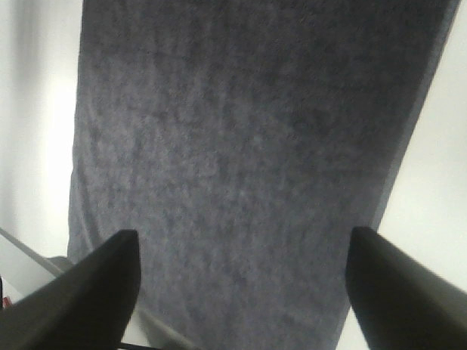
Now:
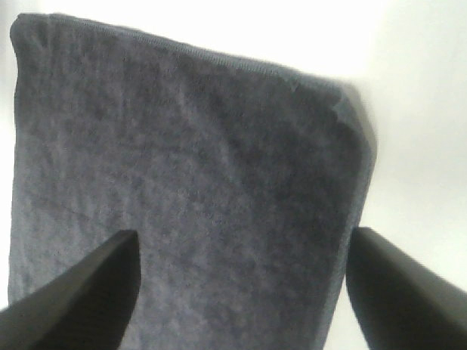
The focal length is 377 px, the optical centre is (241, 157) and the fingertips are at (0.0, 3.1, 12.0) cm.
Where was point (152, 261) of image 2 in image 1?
[235, 82]
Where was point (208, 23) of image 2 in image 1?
out of view
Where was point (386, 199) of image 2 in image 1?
out of view
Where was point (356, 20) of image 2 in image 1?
out of view
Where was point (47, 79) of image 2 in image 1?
out of view
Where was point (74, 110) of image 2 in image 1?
out of view
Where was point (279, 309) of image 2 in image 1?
[372, 97]
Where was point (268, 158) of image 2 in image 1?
out of view
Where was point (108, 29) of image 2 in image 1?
out of view
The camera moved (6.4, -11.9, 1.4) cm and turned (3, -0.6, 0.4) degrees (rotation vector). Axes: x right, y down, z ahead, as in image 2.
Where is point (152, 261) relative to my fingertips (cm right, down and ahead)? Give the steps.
Same point in image 1: (235, 82)
Lens distortion: small
Corrected for the turn = (235, 82) rotated by (-3, 0.6, -0.4) degrees = (239, 102)
Disparity in y = 102 − 261 = -159 px
Pixels from centre = 102 − 157 = -55 px
Depth = (focal length × move down − pixels from centre × move ahead) / disparity = (377 × (-11.9) − (-55) × 1.4) / (-159) = (-4486.3 − (-77)) / (-159) = -4409.3 / (-159) = 27.7 cm
Right of the camera = (x − centre x) × depth / focal length = (152 − 241) × 27.7 / 377 = -6.5 cm
Down from the camera = (y − centre y) × depth / focal length = (261 − 157) × 27.7 / 377 = 7.6 cm
From the fingertips = (right, down, depth) − fingertips = (-6.5, 7.6, 27.7) − (0.0, 3.1, 12.0) = (-6.5, 4.5, 15.7) cm
Between the fingers? no
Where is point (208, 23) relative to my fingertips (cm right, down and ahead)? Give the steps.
Same point in image 1: out of view, so can't triangulate
Depth by eye ≈ 24.6 cm
Right of the camera = (x − centre x) × depth / focal length = (208 − 241) × 24.6 / 377 = -2.2 cm
Down from the camera = (y − centre y) × depth / focal length = (23 − 157) × 24.6 / 377 = -8.7 cm
From the fingertips = (right, down, depth) − fingertips = (-2.2, -8.7, 24.6) − (0.0, 3.1, 12.0) = (-2.2, -11.8, 12.6) cm
Between the fingers? no
